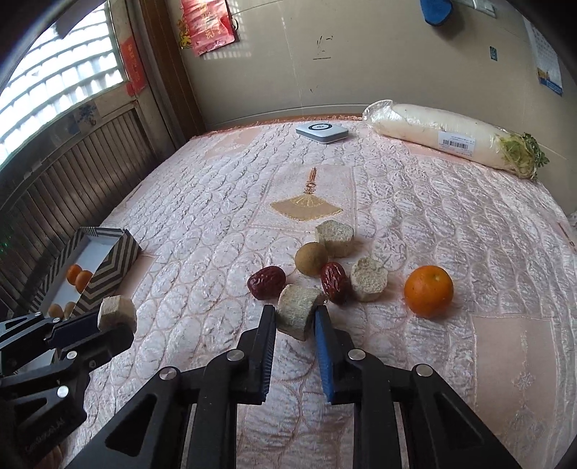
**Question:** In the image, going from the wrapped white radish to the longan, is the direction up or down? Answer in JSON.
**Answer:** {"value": "down"}

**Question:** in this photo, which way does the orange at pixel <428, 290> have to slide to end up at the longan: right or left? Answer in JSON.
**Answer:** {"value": "left"}

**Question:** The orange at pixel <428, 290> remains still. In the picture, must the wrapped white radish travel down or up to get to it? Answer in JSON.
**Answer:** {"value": "down"}

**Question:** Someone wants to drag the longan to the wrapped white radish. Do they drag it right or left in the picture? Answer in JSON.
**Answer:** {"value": "right"}

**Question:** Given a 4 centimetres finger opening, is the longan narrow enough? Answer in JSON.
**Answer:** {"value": true}

